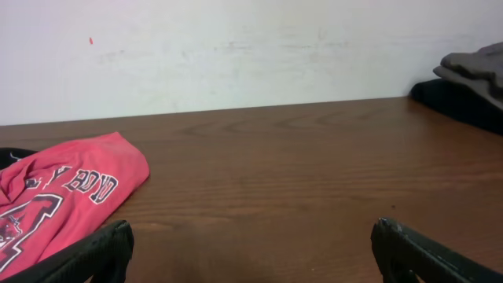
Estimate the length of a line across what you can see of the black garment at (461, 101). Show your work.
Real size: about 7.5 cm
Edges: (454, 118), (468, 87)
Size in the image = sqrt((468 - 454)^2 + (118 - 87)^2) = 34 px
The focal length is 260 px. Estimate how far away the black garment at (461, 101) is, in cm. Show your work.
Distance from the camera = focal length * real size / size in the image = 260 * 7.5 / 34 = 57.4 cm
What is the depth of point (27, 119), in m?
0.559
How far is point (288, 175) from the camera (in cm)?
40.2
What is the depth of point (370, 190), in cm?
37.1
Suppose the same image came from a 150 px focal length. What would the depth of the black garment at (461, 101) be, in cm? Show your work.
Distance from the camera = focal length * real size / size in the image = 150 * 7.5 / 34 = 33.1 cm
